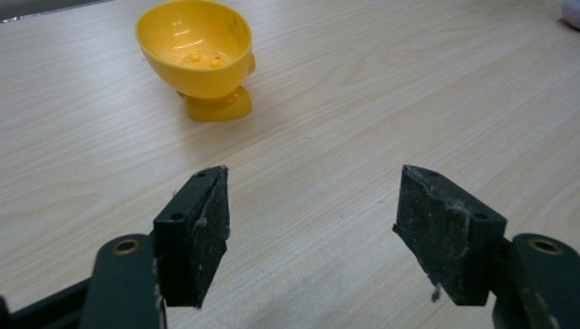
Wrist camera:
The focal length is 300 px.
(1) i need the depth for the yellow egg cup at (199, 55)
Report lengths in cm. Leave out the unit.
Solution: 23.6
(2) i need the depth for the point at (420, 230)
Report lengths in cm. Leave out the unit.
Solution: 8.9
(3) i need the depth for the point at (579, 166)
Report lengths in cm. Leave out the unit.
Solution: 19.5
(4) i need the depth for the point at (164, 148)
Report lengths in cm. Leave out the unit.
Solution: 20.7
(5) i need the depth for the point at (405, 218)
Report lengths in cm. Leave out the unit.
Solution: 9.8
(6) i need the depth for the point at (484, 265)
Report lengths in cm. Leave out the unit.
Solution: 6.9
